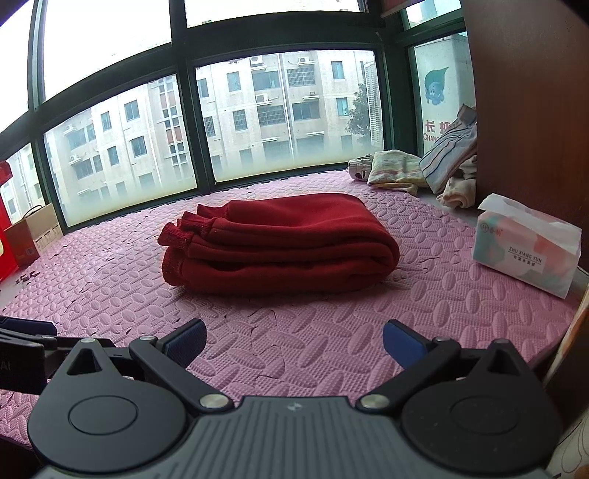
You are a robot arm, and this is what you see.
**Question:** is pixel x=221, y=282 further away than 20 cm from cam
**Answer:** yes

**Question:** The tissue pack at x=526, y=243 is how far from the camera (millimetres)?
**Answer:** Close to 185 mm.

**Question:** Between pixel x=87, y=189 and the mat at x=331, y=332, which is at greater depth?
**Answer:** The farther one is pixel x=87, y=189.

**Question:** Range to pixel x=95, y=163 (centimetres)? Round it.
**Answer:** About 70 cm.

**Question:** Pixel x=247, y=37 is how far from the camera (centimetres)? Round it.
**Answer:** Close to 58 cm.

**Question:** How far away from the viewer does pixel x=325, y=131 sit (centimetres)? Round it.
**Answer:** Approximately 79 cm.

